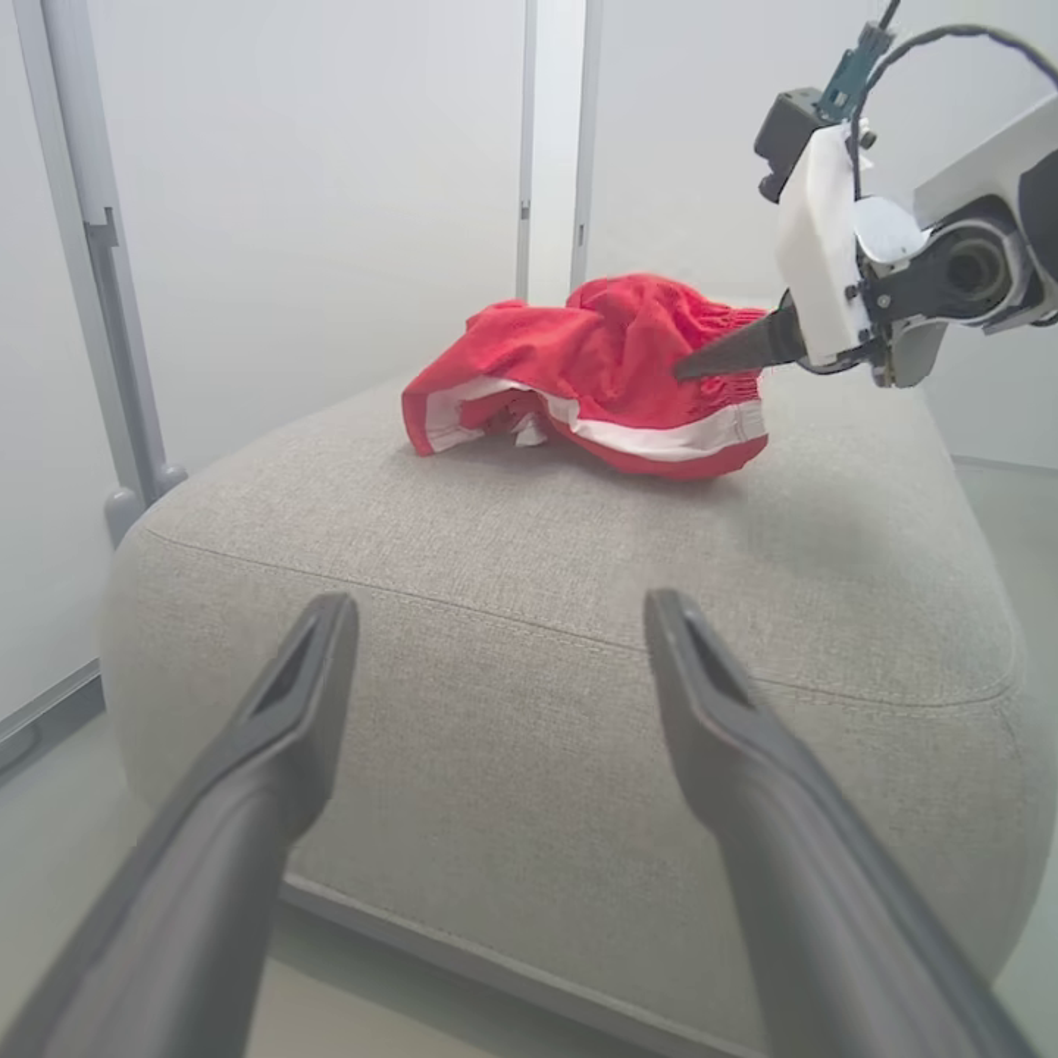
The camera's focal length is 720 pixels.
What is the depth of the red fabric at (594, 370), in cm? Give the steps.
Real size ≈ 18.0 cm
Endpoints: (440, 356), (755, 385)
Apparent size = √((755 − 440)² + (385 − 356)²) = 316 px
Distance = focal length × real size ÷ apparent size = 720 × 18.0 ÷ 316 = 41.0 cm
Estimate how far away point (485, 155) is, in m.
1.384
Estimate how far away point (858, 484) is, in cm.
43.1
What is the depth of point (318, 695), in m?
0.083
